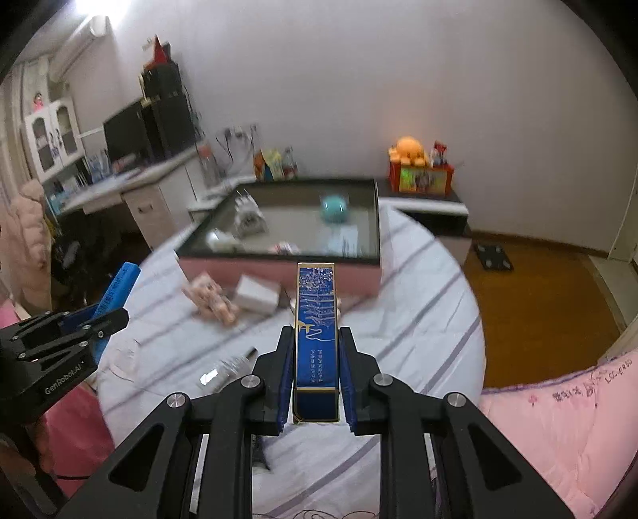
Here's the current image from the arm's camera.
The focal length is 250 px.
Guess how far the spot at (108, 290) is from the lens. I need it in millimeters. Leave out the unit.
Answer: 161
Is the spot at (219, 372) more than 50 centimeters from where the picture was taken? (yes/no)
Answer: no
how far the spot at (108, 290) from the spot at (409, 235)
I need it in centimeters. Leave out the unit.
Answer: 40.7
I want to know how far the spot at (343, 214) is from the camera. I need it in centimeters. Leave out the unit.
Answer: 40.6
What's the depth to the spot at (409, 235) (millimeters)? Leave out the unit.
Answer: 375
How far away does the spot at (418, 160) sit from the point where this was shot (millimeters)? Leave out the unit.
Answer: 1035
